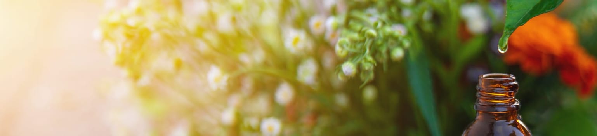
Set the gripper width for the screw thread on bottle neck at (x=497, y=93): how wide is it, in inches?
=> Just about 0.7 inches.
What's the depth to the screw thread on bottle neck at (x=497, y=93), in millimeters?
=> Close to 291 millimeters.
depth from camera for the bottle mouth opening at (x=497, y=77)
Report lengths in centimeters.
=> Roughly 29.9 centimeters from the viewpoint.
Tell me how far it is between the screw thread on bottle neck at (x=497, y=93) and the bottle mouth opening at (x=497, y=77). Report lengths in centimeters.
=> Approximately 1.1 centimeters.
